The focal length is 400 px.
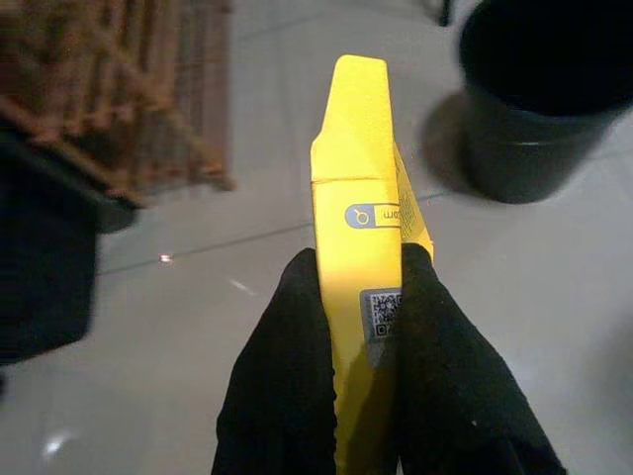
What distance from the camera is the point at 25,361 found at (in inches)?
33.74

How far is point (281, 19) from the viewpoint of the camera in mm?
1028

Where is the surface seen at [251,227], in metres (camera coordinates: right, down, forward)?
(-0.139, -0.020, 0.841)

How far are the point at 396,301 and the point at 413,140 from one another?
81.8cm

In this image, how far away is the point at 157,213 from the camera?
0.908 metres

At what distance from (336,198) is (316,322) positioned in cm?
2.9

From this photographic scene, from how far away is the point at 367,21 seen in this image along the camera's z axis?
0.963 meters

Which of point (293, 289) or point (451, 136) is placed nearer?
point (293, 289)

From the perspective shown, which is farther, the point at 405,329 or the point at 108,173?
the point at 108,173

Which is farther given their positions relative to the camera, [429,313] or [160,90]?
[160,90]

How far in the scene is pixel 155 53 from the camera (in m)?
0.696

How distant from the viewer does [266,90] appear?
95.5 cm

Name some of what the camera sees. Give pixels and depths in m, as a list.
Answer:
- flat yellow packet [360,247]: 0.084 m

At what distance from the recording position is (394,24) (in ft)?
3.093

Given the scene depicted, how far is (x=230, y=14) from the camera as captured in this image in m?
1.077

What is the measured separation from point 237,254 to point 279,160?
0.225 m

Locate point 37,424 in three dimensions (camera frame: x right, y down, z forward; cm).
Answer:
(-56.5, 37.6, 80.9)

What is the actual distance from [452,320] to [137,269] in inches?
35.59
